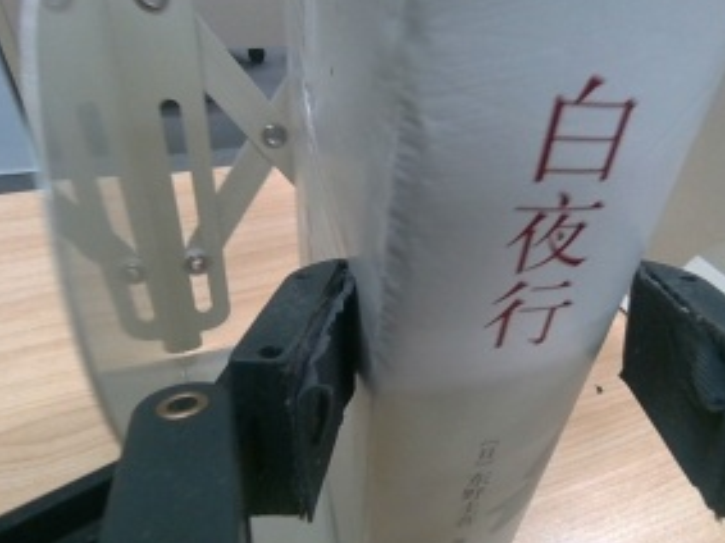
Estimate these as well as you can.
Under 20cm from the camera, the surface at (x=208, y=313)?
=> Nope.
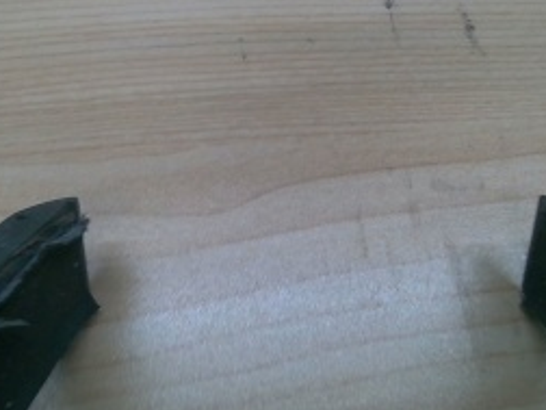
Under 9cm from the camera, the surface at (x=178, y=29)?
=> Nope.
